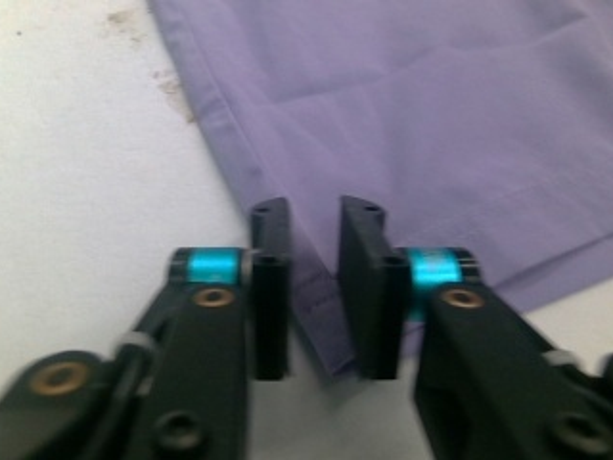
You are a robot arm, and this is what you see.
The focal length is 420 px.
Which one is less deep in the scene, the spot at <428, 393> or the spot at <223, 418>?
The spot at <223, 418> is nearer the lens.
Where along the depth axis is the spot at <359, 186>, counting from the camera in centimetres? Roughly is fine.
12 centimeters.
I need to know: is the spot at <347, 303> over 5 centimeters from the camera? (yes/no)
yes
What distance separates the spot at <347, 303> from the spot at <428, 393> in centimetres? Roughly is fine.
The distance is about 3 centimeters.
